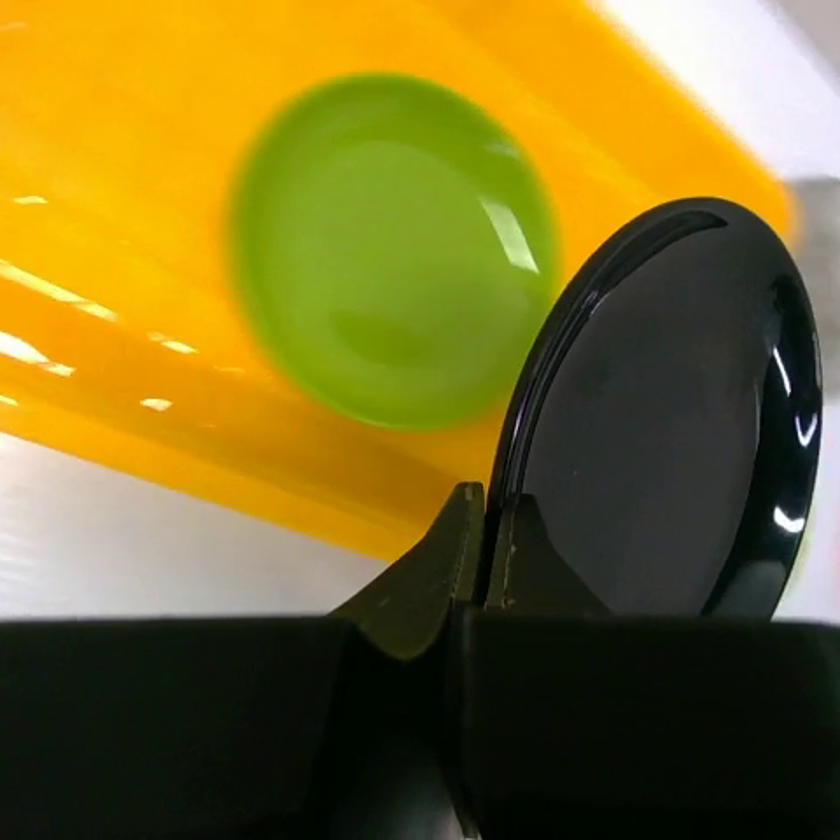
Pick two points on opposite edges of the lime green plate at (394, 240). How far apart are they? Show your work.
True span ~ 14.6 cm
Opposite edges: (320, 400), (462, 99)
Apparent span = sqrt((462 - 320)**2 + (400 - 99)**2) = 333 px
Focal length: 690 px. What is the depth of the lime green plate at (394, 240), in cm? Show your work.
Distance = focal length * true span / apparent span = 690 * 14.6 / 333 = 30.3 cm
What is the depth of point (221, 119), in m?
0.26
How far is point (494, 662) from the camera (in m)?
0.03
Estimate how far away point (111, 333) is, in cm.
24.7
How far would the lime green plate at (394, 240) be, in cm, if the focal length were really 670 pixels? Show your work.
Distance = focal length * true span / apparent span = 670 * 14.6 / 333 = 29.4 cm
